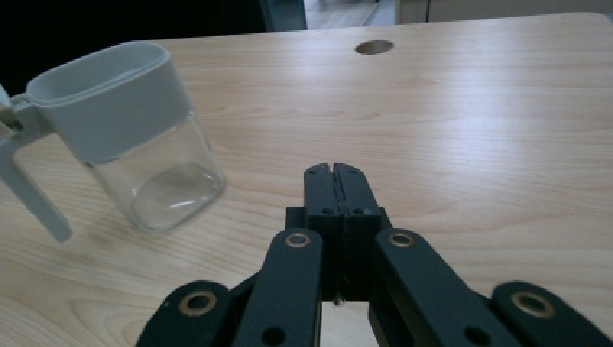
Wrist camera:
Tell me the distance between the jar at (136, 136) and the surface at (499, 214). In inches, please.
Around 8.3 in

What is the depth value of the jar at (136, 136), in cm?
Around 17.6 cm

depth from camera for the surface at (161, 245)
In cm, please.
Around 20.7 cm

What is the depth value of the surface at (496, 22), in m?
Around 0.402 m

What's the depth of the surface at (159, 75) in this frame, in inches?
Around 6.7 in

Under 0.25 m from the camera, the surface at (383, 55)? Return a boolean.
False

